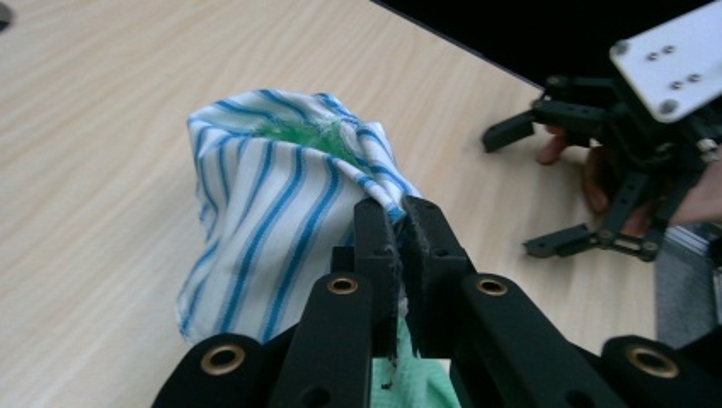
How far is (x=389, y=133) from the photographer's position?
0.290m

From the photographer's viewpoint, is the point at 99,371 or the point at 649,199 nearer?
the point at 99,371

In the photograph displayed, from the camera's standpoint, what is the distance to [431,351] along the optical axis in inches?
3.19

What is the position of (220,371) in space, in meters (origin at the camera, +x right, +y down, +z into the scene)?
(-0.021, 0.025, 0.054)

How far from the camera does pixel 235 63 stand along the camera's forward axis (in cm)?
28.9

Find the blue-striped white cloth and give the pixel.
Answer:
[263, 204]

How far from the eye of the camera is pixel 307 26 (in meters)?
0.334

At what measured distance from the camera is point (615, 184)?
286 mm

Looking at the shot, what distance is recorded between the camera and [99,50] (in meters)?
0.265

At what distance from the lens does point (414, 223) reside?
9.5 centimetres

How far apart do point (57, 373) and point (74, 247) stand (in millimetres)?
62

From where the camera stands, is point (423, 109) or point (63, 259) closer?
point (63, 259)

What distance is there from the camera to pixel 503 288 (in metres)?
0.074

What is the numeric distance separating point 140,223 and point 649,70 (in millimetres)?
287

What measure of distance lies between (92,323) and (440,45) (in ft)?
1.170

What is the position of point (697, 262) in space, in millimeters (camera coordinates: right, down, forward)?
(1126, 196, 1229)

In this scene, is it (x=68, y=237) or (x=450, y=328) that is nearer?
(x=450, y=328)

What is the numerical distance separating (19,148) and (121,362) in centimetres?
14.4
